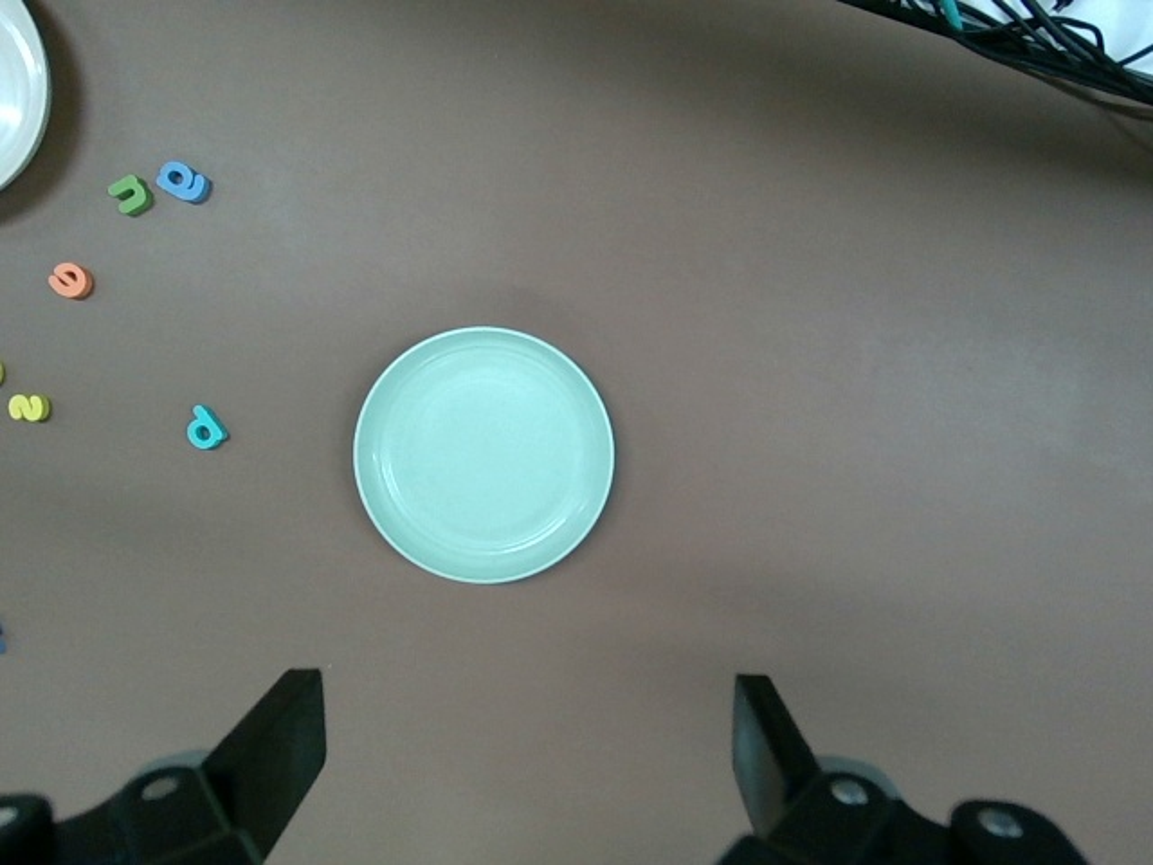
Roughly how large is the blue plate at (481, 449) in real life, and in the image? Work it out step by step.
True size ≈ 19.9 cm
Opposite edges: (354, 455), (613, 455)
Size in the image = 613 - 354 = 259 px
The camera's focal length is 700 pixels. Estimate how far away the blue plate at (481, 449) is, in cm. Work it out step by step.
Distance = focal length * true size / size in the image = 700 * 19.9 / 259 = 53.8 cm
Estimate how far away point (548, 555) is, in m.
0.553
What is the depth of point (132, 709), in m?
0.567
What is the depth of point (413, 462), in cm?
55.2
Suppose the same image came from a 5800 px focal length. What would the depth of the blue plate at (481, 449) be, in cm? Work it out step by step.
Distance = focal length * true size / size in the image = 5800 * 19.9 / 259 = 445.6 cm
